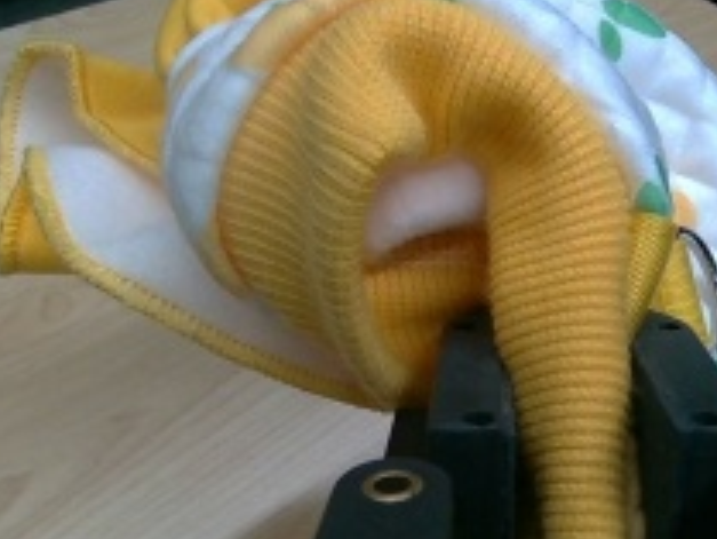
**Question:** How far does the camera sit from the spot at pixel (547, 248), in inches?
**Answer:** About 3.4 inches from the camera.

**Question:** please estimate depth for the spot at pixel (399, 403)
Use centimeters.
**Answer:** 9.9 centimeters from the camera.

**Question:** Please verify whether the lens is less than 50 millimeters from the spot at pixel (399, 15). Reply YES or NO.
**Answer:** NO

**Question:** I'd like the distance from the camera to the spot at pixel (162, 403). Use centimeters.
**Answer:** That's 26.0 centimeters.

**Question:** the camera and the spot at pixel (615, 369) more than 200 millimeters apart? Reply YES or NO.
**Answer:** NO

